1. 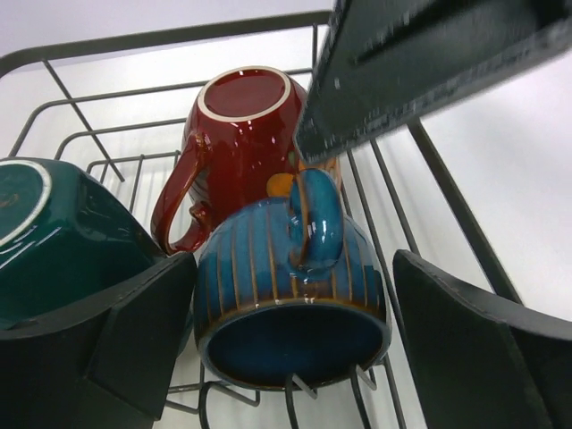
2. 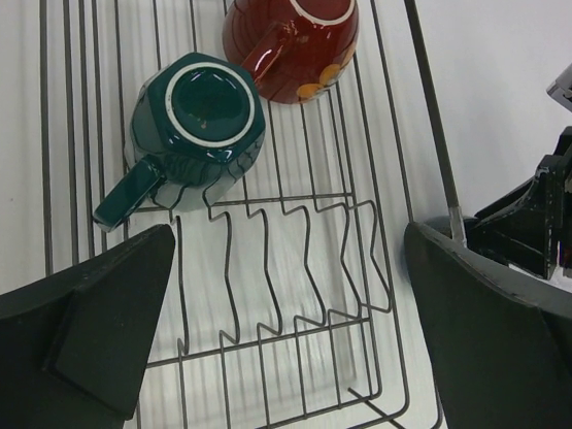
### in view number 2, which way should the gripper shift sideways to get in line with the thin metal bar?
left

